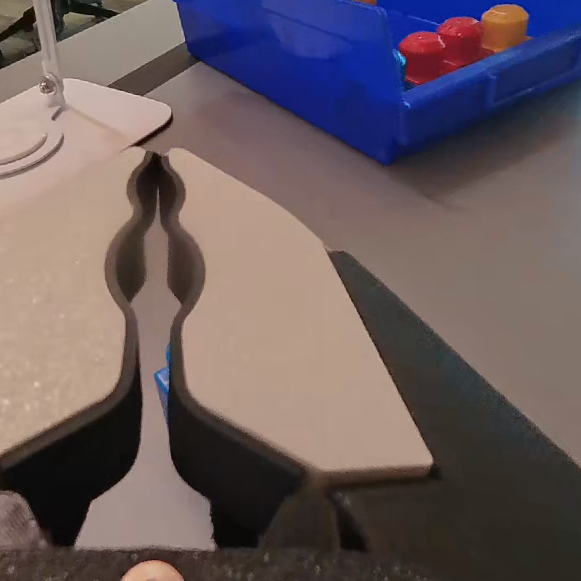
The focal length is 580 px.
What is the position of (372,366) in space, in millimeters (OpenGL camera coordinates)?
(9, -9, -82)

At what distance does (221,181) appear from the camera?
0.111 m

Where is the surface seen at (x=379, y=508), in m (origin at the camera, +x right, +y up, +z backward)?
(0.008, -0.022, -0.068)

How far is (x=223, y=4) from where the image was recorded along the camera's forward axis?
1.368 ft

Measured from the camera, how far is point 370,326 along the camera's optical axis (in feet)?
0.288

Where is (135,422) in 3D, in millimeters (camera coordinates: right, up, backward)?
(-21, -17, -79)

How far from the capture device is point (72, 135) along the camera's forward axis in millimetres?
415

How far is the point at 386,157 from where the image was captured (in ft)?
1.194

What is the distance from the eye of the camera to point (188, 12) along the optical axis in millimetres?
474

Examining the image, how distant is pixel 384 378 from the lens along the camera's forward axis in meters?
0.081

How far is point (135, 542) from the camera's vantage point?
212 millimetres

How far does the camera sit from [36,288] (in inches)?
3.21
